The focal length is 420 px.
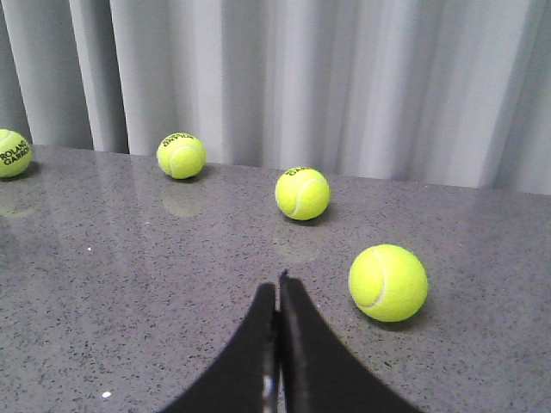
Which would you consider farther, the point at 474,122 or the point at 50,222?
the point at 474,122

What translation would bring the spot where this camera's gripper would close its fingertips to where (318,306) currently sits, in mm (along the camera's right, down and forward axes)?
(39, 71, 279)

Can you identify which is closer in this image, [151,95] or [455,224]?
[455,224]

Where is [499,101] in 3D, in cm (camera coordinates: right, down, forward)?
(31.1, -13.1, 58.5)

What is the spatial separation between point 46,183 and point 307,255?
15.43 inches

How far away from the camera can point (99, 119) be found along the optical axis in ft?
2.279

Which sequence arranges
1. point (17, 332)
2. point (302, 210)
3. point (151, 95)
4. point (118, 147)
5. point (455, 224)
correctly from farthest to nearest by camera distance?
point (118, 147), point (151, 95), point (455, 224), point (302, 210), point (17, 332)

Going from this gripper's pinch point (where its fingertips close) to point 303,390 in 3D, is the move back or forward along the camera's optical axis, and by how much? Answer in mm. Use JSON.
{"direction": "back", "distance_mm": 48}

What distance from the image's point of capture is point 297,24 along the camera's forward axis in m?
0.585

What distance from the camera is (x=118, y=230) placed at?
50.1 cm

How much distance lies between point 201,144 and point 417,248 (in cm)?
33.0

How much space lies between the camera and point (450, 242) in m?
0.502

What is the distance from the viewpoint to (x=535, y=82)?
59.9 cm

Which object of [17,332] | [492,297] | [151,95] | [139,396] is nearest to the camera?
[139,396]

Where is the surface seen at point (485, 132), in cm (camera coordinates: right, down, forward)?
(30.5, -9.1, 61.1)

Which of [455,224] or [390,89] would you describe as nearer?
[455,224]

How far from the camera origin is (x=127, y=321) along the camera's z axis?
37.0 centimetres

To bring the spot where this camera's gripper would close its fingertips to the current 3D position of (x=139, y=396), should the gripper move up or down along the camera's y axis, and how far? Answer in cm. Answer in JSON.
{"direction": "down", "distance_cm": 11.1}

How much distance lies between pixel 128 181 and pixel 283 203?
248mm

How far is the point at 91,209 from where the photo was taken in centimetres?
54.1

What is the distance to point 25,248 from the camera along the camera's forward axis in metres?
0.462

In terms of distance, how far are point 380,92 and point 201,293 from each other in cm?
39.1

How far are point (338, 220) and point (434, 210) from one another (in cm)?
13.9

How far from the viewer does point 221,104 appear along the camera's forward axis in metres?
0.637

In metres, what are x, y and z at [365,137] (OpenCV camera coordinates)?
(0.144, -0.092, 0.658)

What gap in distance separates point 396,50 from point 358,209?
0.732 ft

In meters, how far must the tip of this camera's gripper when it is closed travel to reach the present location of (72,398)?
0.260
